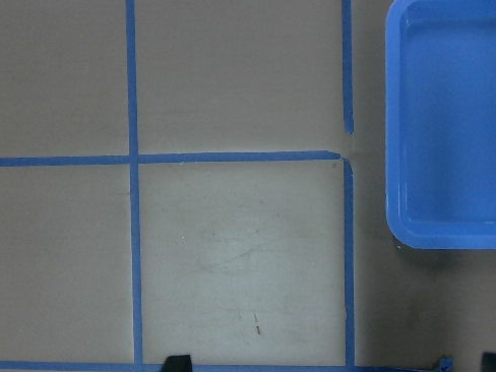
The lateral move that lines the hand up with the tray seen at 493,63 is 18.8cm right.
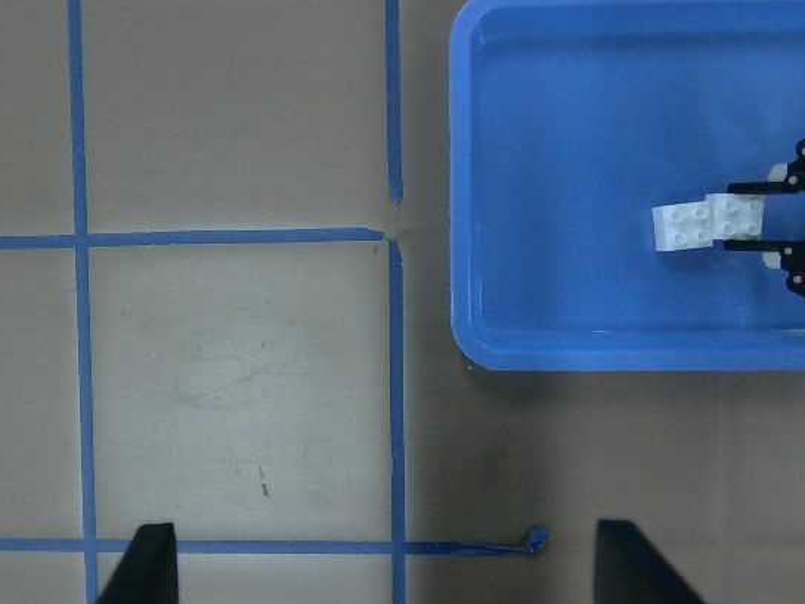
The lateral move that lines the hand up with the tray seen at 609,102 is 18.4cm right.
